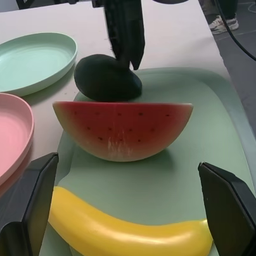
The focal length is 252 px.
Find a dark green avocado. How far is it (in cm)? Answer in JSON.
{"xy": [106, 77], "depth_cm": 31.2}
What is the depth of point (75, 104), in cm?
23.9
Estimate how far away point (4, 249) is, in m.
0.077
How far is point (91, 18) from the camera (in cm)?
56.0
